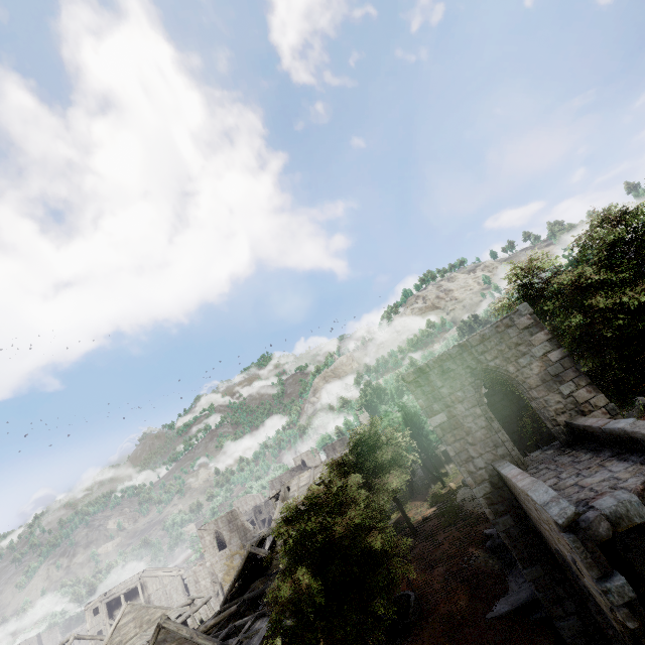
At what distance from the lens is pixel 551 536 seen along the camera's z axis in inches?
350

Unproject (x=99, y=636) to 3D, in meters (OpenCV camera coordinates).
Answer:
(-25.03, 35.20, 36.16)

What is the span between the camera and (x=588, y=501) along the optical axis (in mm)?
7836

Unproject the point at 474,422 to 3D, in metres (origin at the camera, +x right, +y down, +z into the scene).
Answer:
(6.15, 4.07, 13.08)

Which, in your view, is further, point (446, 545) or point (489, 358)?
point (446, 545)

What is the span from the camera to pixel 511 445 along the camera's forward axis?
41.1 ft

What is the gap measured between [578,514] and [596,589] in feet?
6.47

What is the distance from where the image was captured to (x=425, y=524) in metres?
23.8

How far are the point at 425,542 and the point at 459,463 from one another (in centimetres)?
1221

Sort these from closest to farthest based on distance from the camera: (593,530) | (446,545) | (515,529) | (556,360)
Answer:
(593,530) < (515,529) < (556,360) < (446,545)

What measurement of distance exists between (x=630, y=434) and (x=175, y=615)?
44091 millimetres

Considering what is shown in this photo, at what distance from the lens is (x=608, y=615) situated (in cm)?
775

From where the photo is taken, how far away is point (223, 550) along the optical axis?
46750 millimetres

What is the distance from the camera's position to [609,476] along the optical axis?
8438mm

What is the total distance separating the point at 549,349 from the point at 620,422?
4158 millimetres

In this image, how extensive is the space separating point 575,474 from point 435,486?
28499 mm

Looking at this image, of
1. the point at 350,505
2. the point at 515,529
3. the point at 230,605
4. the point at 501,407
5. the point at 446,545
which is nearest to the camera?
the point at 515,529

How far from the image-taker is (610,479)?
8266mm

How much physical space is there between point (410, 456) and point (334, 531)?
15.1m

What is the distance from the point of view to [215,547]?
154ft

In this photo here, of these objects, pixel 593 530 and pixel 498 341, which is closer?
pixel 593 530

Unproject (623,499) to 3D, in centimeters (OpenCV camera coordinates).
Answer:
(661, 389, 709)

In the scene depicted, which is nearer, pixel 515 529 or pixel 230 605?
pixel 515 529
